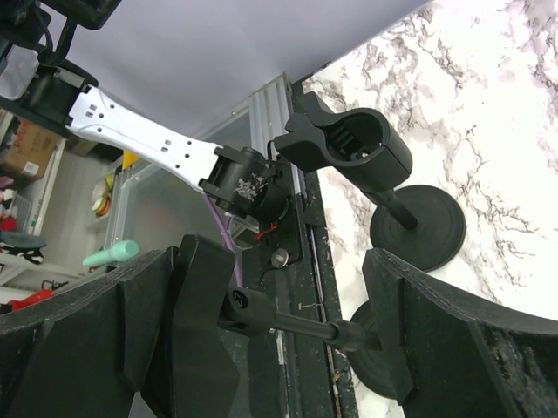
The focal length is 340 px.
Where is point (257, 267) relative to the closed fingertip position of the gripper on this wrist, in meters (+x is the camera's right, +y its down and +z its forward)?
(-0.031, 0.070, 0.393)

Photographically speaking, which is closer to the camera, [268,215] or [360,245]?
[360,245]

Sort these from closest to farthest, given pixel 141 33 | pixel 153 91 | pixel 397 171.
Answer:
pixel 397 171 < pixel 141 33 < pixel 153 91

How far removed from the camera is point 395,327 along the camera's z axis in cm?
11.1

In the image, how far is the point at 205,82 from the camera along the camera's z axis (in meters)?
0.69

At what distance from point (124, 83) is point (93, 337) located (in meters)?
0.71

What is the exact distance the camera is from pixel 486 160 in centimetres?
39.4

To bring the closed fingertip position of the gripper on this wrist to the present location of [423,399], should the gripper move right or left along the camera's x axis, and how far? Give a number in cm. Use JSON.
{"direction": "right", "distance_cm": 4.4}

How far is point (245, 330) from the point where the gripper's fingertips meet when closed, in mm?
64

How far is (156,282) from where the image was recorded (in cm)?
13.0

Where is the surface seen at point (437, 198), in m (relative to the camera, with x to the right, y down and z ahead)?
(0.184, -0.014, 0.402)

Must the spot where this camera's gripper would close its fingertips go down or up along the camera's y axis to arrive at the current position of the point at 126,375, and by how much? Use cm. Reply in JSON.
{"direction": "down", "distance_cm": 3.2}

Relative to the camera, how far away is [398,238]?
1.357ft

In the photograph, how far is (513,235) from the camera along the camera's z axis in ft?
1.15

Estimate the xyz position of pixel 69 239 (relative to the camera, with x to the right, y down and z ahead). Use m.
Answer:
(-1.315, 0.175, 2.104)

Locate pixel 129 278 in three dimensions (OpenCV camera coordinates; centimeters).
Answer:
(-4.8, 2.1, 10.8)

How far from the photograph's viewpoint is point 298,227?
1.685 ft

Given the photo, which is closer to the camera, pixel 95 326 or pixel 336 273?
pixel 95 326

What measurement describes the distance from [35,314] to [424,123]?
0.48 metres

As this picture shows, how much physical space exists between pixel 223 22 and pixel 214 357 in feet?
1.91

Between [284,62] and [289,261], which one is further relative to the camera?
[284,62]

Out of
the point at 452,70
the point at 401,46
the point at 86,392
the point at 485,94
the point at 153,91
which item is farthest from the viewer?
the point at 153,91

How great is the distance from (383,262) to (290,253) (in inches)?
15.17

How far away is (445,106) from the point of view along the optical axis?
0.45 m

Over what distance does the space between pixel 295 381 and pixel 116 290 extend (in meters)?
0.40

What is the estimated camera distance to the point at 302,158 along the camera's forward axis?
10.31 inches

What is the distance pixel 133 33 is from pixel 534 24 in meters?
0.60
